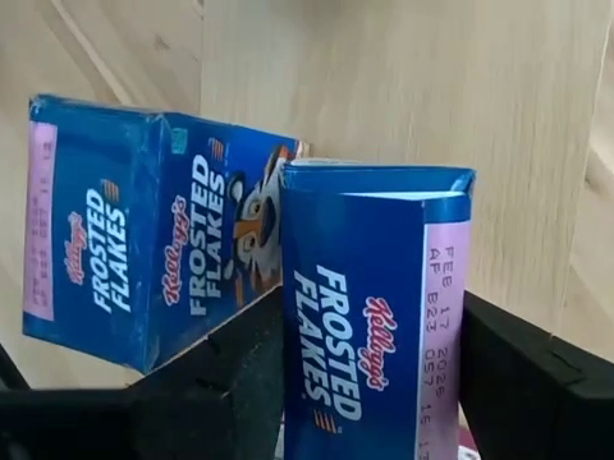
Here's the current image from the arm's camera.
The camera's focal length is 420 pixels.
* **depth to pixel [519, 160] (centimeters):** 19.0
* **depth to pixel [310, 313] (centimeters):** 8.6
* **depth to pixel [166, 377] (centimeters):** 6.2
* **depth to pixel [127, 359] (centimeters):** 11.9
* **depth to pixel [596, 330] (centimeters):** 22.9
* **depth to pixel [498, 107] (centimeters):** 18.9
